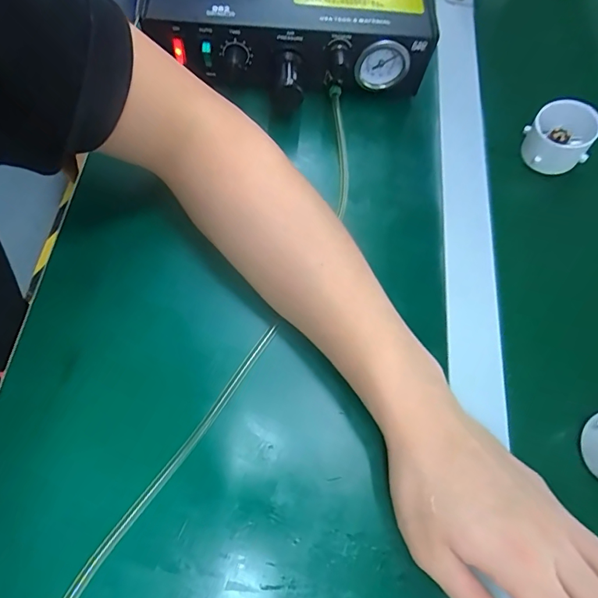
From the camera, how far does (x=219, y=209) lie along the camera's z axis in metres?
0.280

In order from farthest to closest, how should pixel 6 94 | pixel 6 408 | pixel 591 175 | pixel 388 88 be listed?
pixel 591 175
pixel 388 88
pixel 6 408
pixel 6 94

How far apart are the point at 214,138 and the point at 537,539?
0.295 meters

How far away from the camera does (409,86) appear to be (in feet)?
1.270

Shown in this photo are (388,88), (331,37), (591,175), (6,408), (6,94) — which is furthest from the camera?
(591,175)

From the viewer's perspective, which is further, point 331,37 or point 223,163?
point 331,37

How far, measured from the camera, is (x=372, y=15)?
14.06 inches

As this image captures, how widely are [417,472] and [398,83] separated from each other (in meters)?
0.329

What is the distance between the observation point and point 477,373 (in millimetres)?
299

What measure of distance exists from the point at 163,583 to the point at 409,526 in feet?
0.471

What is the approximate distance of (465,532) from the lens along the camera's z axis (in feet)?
0.697

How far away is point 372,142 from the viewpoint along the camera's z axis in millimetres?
398

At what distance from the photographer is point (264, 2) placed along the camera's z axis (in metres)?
0.361

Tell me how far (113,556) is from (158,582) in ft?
0.101

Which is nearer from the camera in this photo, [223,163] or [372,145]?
[223,163]

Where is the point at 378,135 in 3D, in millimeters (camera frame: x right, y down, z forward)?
(72, -149, 396)

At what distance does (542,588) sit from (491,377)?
0.129 metres

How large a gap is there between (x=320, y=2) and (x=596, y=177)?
3.219 feet

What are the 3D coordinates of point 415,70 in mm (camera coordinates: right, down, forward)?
(102, -200, 380)

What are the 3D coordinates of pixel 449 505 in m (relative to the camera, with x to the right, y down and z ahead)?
(0.079, 0.108, 0.221)

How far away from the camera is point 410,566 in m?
0.248

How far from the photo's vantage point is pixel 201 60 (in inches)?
14.20

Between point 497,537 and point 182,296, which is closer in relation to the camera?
point 497,537
